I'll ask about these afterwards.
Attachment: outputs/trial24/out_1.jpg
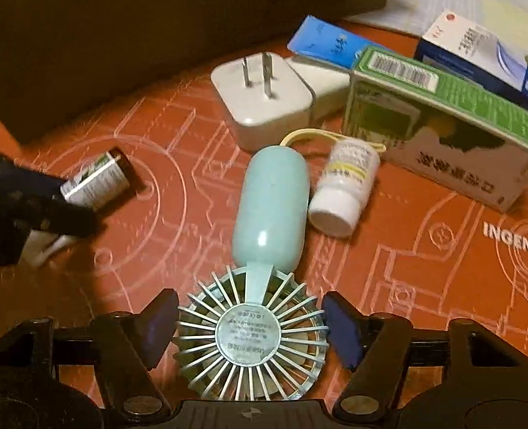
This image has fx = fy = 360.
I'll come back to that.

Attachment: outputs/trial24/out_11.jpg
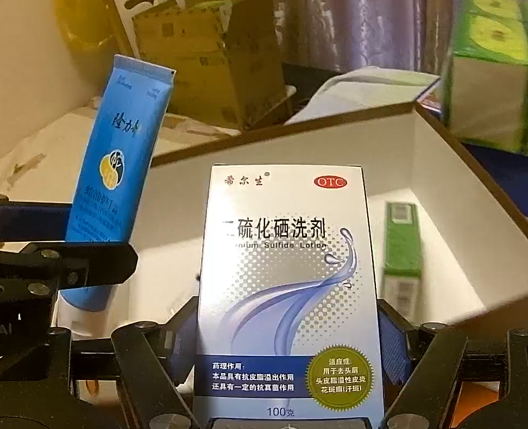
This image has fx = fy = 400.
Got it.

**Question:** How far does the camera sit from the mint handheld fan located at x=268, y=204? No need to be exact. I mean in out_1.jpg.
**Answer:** 15 cm

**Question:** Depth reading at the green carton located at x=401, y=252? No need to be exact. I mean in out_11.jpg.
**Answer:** 29 cm

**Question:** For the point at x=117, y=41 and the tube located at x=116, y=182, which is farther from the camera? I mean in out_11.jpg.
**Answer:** The point at x=117, y=41

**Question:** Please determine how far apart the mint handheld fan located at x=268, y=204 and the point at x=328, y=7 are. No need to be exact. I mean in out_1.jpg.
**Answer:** 21 cm

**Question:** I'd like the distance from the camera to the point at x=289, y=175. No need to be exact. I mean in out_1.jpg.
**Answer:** 17 cm

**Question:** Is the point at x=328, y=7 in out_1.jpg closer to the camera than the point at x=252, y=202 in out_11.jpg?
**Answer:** No

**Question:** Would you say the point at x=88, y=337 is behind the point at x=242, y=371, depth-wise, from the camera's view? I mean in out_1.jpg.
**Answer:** No

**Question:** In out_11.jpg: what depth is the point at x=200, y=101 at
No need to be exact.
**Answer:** 124 cm

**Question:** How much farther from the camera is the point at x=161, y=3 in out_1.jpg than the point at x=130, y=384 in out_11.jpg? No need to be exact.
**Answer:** 13 cm

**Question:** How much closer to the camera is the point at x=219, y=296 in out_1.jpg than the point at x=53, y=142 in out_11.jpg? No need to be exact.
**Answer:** 122 cm

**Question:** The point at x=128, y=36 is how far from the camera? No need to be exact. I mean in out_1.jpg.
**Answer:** 21 cm

